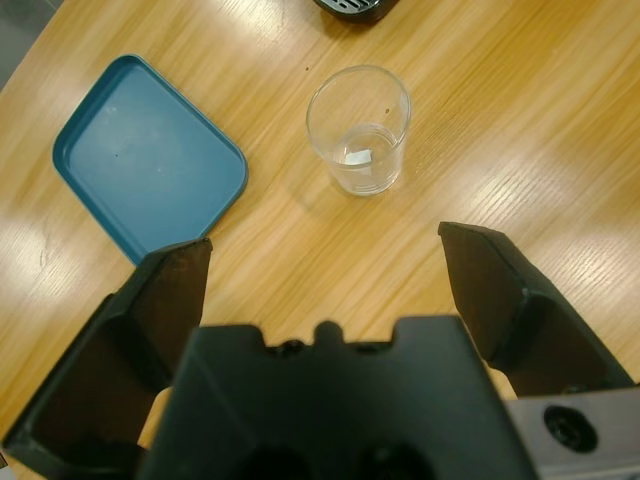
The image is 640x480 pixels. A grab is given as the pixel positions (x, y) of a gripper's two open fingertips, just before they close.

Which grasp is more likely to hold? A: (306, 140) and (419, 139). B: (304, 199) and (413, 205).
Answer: A

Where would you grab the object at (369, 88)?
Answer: [[306, 151], [419, 116]]

